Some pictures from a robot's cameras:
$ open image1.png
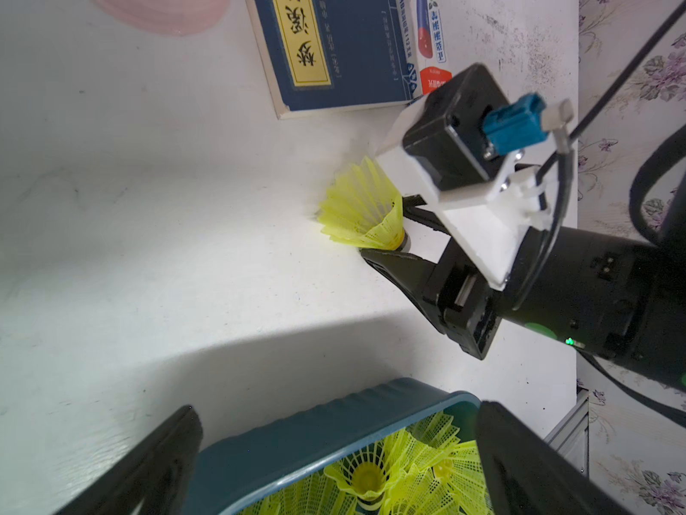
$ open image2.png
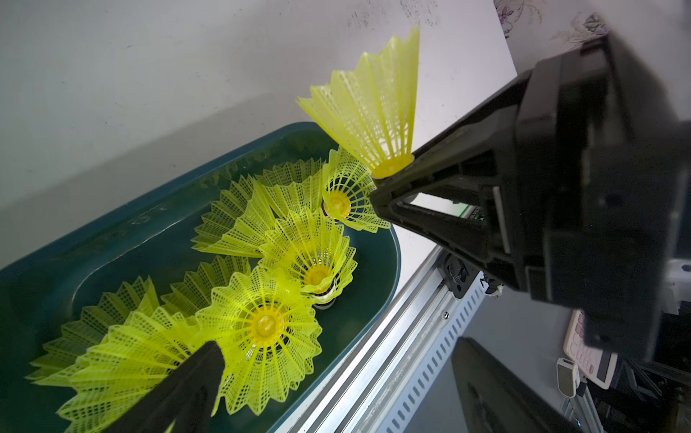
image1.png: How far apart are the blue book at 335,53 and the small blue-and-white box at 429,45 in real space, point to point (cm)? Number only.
10.0
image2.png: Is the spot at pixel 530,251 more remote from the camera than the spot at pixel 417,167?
No.
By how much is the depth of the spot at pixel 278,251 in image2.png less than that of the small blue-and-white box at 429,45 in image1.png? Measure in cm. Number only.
5.9
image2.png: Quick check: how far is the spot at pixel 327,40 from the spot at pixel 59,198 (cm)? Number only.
25.6
